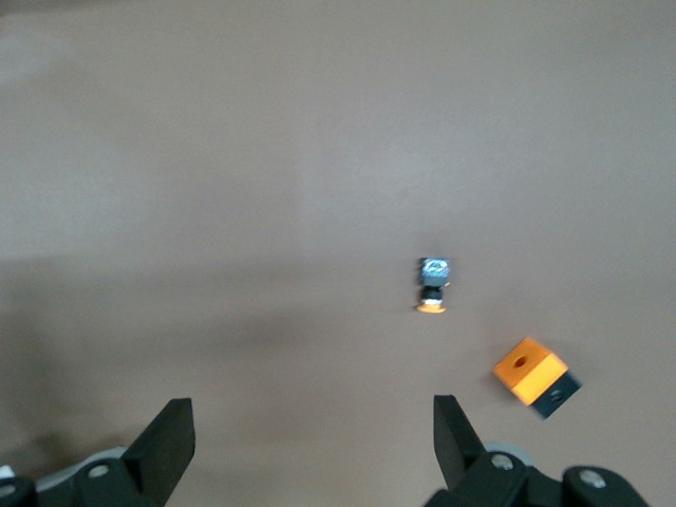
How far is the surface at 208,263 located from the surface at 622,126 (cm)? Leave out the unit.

63.3

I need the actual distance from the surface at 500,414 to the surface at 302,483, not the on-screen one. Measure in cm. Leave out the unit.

32.6

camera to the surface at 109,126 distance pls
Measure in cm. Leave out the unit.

58.5

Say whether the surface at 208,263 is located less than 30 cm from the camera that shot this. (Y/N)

N

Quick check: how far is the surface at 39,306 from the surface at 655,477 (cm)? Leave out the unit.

98.4

